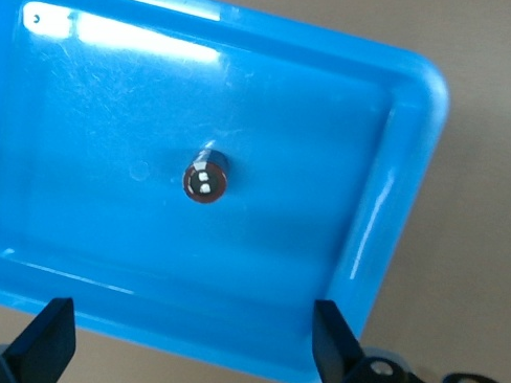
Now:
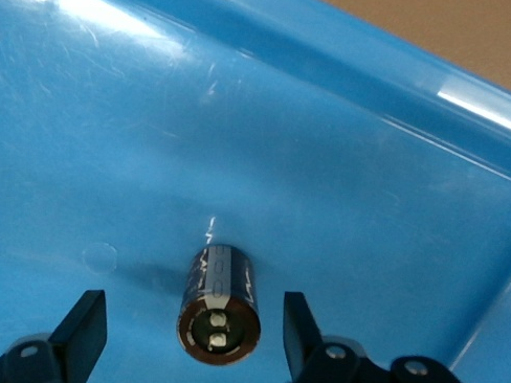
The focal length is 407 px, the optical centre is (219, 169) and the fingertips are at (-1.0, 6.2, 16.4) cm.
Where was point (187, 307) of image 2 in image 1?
[186, 172]
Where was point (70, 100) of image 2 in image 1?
[110, 81]
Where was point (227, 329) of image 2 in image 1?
[209, 181]
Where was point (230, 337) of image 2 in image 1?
[211, 186]
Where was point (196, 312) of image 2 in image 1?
[191, 173]
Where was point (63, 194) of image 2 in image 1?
[113, 135]
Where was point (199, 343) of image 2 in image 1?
[195, 192]
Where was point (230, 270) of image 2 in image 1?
[209, 154]
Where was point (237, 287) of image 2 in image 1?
[211, 159]
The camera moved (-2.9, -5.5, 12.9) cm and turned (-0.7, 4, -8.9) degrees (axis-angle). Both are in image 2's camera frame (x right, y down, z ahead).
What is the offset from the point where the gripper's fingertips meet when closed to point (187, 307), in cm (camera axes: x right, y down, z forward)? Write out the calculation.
Match in image 1: (186, 172)
Lens distortion: small
With the camera's turn undone = (186, 172) rotated by (0.7, -4, 8.9) degrees = (158, 160)
Parallax in y = 160 - 307 = -147 px
Pixels from centre = 160 - 169 = -9 px
Depth = (focal length * move down - pixels from centre * move ahead) / parallax = (407 * (-5.5) - (-9) * 12.9) / (-147) = (-2238.5 - (-116.1)) / (-147) = -2122.4 / (-147) = 14.4 cm
Right of the camera = (x - centre x) * depth / focal length = (187 - 219) * 14.4 / 407 = -1.1 cm
Down from the camera = (y - centre y) * depth / focal length = (307 - 169) * 14.4 / 407 = 4.9 cm
From the fingertips = (right, down, depth) - fingertips = (-1.1, 4.9, 14.4) - (-1.0, 6.2, 16.4) = (-0.1, -1.3, -2.0) cm
Is that point where the fingertips would close? maybe
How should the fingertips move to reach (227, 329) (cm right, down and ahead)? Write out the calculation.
Match in image 1: (209, 181)
Lens distortion: small
With the camera's turn undone = (209, 181) rotated by (0.7, -4, 8.9) degrees = (179, 172)
Parallax in y = 172 - 329 = -157 px
Pixels from centre = 172 - 169 = 3 px
Depth = (focal length * move down - pixels from centre * move ahead) / parallax = (407 * (-5.5) - 3 * 12.9) / (-157) = (-2238.5 - 38.7) / (-157) = -2277.2 / (-157) = 14.5 cm
Right of the camera = (x - centre x) * depth / focal length = (227 - 219) * 14.5 / 407 = 0.3 cm
Down from the camera = (y - centre y) * depth / focal length = (329 - 169) * 14.5 / 407 = 5.7 cm
From the fingertips = (right, down, depth) - fingertips = (0.3, 5.7, 14.5) - (-1.0, 6.2, 16.4) = (1.3, -0.5, -1.9) cm
Is that point where the fingertips would close? yes
